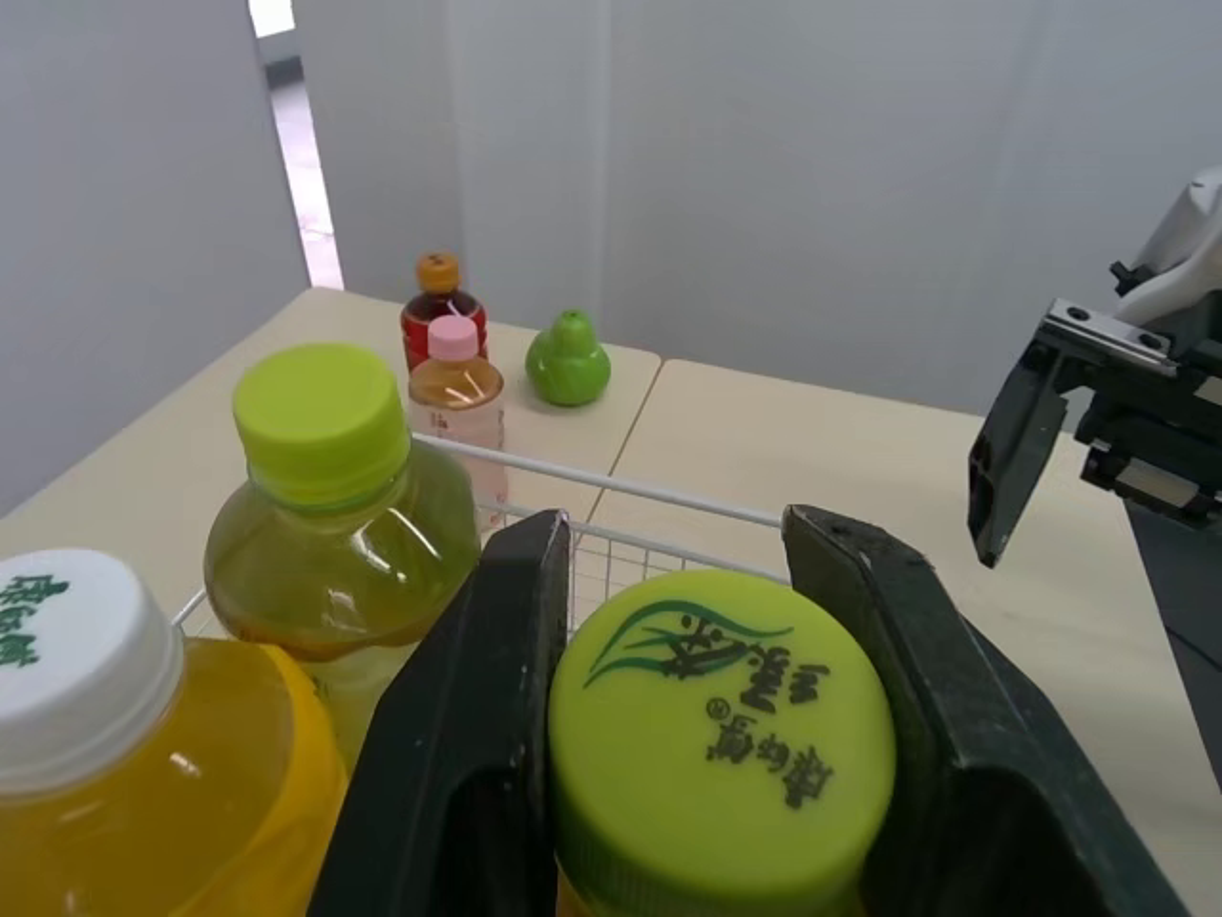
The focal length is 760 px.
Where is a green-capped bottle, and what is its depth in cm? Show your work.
Location: (722, 740)
Endpoints: (550, 743), (894, 743)
Apparent size = 894 - 550 = 344 px
True size: about 2.9 cm
Distance = focal length * true size / apparent size = 760 * 2.9 / 344 = 6.4 cm
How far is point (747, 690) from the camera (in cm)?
6.7
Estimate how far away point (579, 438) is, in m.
0.607
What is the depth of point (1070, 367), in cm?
19.2
